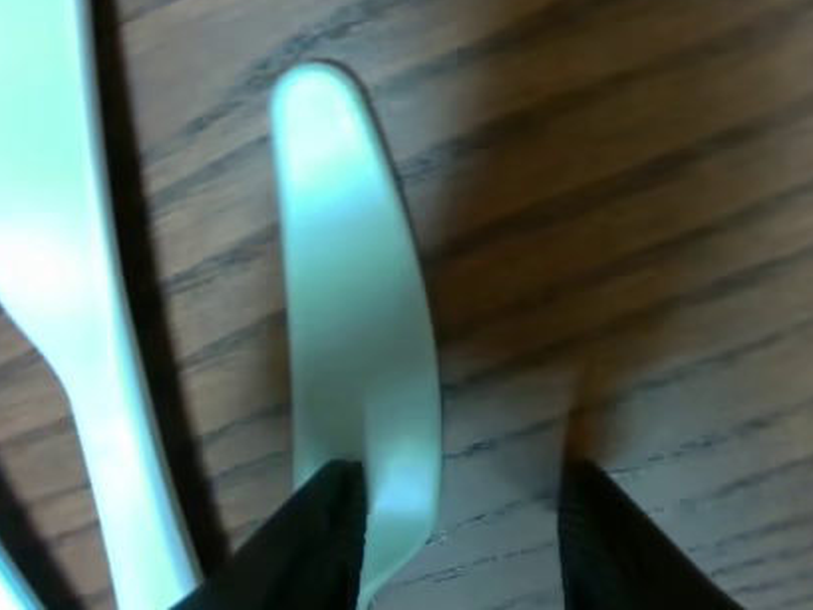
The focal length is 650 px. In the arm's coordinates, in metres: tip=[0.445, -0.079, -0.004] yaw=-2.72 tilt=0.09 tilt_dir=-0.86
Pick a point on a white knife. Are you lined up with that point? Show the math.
White knife: at (16, 10)
Where the gripper would land: (450, 477)
Error right in the image ≈ -0.052 m
Error up in the image ≈ 0.066 m
Image right, in the arm's axes = (cos(yaw), sin(yaw)) = (cos(-2.72), sin(-2.72)) = (-0.912, -0.409)
Image up, in the arm's axes = (-sin(yaw), cos(yaw)) = (0.409, -0.912)
Move = error right × image right + error up × image up = -0.052 × (-0.912, -0.409) + 0.066 × (0.409, -0.912) = (0.074, -0.039) m
Goal = tip + move = (0.445, -0.079) + (0.074, -0.039) = (0.519, -0.118) m
Length of the move = √(0.074² + (-0.039)²) = 0.084 m
Lined up (within 0.02 m)? 0.084 ≥ 0.02, so no
